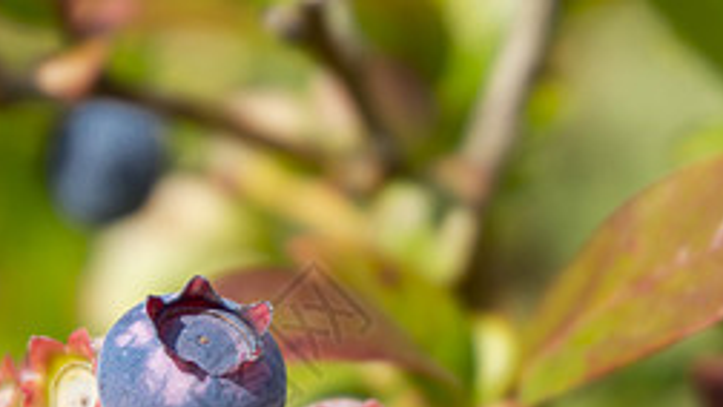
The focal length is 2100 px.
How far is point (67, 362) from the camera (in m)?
0.14
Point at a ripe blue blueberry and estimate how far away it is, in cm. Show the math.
Position in the image: (193, 376)
Endpoints: (98, 374), (285, 379)
Size in the image = √((285 - 98)² + (379 - 374)²) = 187 px
Real size ≈ 1.2 cm
Depth = focal length × real size / size in the image = 2100 × 1.2 / 187 = 13.5 cm
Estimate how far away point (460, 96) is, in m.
0.23
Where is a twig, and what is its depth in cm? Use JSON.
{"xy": [24, 90], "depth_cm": 20.0}
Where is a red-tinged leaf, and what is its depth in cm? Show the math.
Position in the image: (328, 319)
Endpoints: (219, 276), (454, 379)
Size in the image = √((454 - 219)² + (379 - 276)²) = 257 px
Real size ≈ 2.0 cm
Depth = focal length × real size / size in the image = 2100 × 2.0 / 257 = 16.3 cm
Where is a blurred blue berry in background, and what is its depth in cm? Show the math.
Position in the image: (104, 161)
Endpoints: (73, 219), (136, 107)
Size in the image = √((136 - 73)² + (219 - 107)²) = 129 px
Real size ≈ 1.4 cm
Depth = focal length × real size / size in the image = 2100 × 1.4 / 129 = 22.8 cm
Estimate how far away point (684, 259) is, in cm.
15.7
